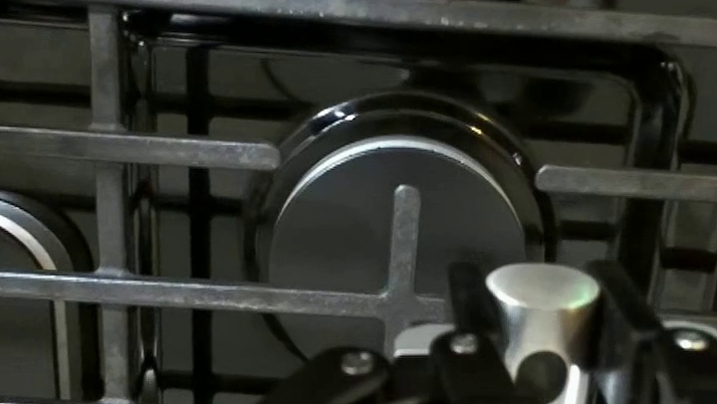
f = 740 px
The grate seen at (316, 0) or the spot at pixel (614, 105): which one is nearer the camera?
The grate seen at (316, 0).
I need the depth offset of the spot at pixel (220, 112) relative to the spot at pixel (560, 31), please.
73 millimeters.
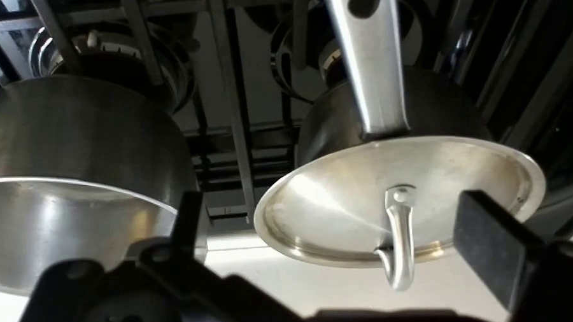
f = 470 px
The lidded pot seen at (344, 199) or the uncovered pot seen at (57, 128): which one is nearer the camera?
The uncovered pot.
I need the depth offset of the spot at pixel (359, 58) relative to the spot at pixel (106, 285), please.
85 millimeters.
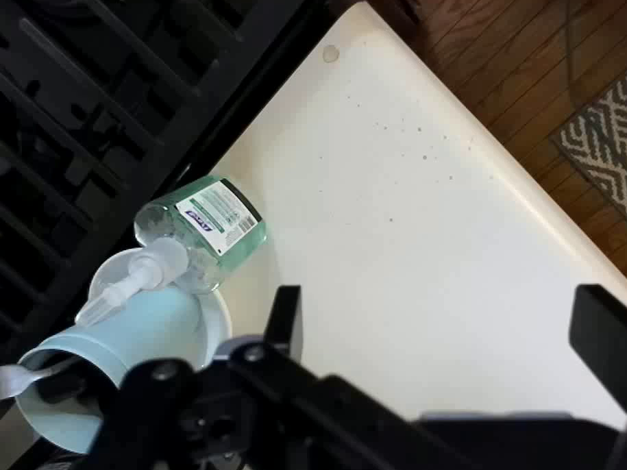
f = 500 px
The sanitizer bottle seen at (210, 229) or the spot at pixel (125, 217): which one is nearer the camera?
The sanitizer bottle seen at (210, 229).
